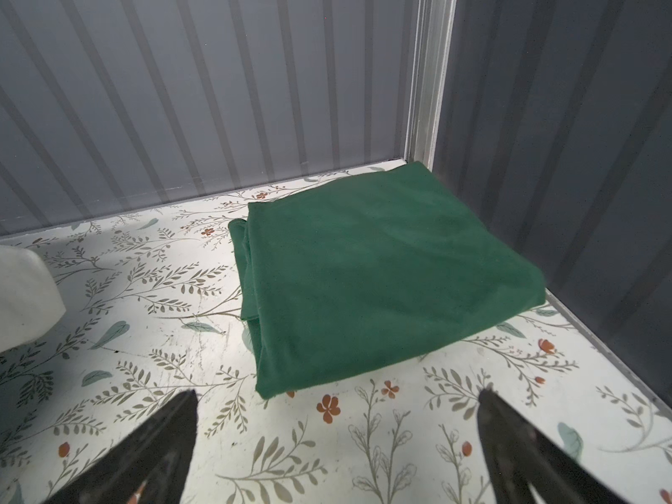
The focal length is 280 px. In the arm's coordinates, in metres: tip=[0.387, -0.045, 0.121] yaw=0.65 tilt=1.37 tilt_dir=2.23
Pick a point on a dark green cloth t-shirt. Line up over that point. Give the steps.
Dark green cloth t-shirt: at (375, 271)
Going straight down, the gripper lands at: (344, 501)
Gap right in the picture ≈ 0.030 m
Gap up in the picture ≈ 0.133 m
Picture right, in the arm's axes = (cos(yaw), sin(yaw)) = (cos(0.65), sin(0.65)) = (0.796, 0.605)
Picture up, in the arm's axes = (-sin(yaw), cos(yaw)) = (-0.605, 0.796)
Move = gap right · picture right + gap up · picture up = 0.030 · (0.796, 0.605) + 0.133 · (-0.605, 0.796) = (-0.057, 0.124) m
New position = tip + move = (0.387, -0.045) + (-0.057, 0.124) = (0.330, 0.079) m
Distance to move = √((-0.057)² + 0.124²) = 0.136 m
Lined up before the move (within 0.02 m)? 0.136 ≥ 0.02, so no
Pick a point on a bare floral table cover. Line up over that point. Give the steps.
Bare floral table cover: at (375, 436)
Going straight down, the gripper lands at: (344, 501)
Gap right in the picture ≈ 0.021 m
Gap up in the picture ≈ 0.031 m
Picture right, in the arm's axes = (cos(yaw), sin(yaw)) = (cos(0.65), sin(0.65)) = (0.796, 0.605)
Picture up, in the arm's axes = (-sin(yaw), cos(yaw)) = (-0.605, 0.796)
Move = gap right · picture right + gap up · picture up = 0.021 · (0.796, 0.605) + 0.031 · (-0.605, 0.796) = (-0.002, 0.037) m
New position = tip + move = (0.387, -0.045) + (-0.002, 0.037) = (0.385, -0.008) m
Distance to move = √((-0.002)² + 0.037²) = 0.037 m
Lined up before the move (within 0.02 m)? 0.037 ≥ 0.02, so no
